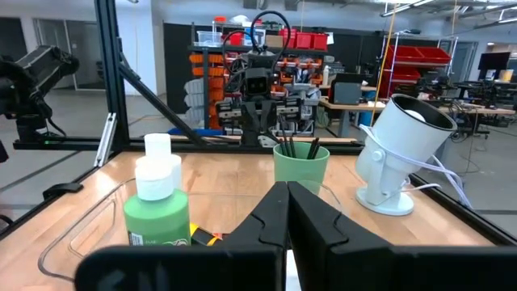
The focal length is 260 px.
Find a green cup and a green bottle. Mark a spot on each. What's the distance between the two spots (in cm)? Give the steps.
Green cup: at (296, 169), depth ≈ 37.3 cm
Green bottle: at (157, 207), depth ≈ 20.1 cm
Difference across the image ≈ 13.2 cm
Depth difference = 37.3 − 20.1 = 17.2 cm
Total distance = √(difference across the image² + depth difference²) = √(13.2² + 17.2²) = 21.7 cm
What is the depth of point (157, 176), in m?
0.202
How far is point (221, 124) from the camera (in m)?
0.576
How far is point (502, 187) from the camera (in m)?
2.349
